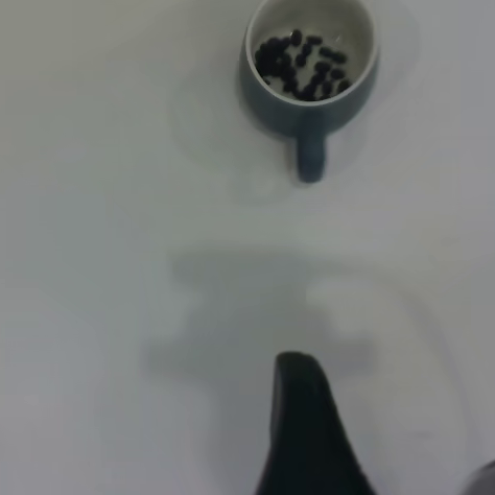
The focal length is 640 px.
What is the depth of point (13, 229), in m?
0.49
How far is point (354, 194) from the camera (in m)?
0.45
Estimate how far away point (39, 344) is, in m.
0.48
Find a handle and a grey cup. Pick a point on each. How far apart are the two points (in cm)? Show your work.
Handle: pixel (312, 137), depth ≈ 43.2 cm
Grey cup: pixel (343, 19), depth ≈ 43.4 cm
Gap across the image ≈ 8.2 cm
Depth gap = 43.4 - 43.2 = 0.2 cm
Total distance = √(gap across the image² + depth gap²) = √(8.2² + 0.2²) = 8.2 cm
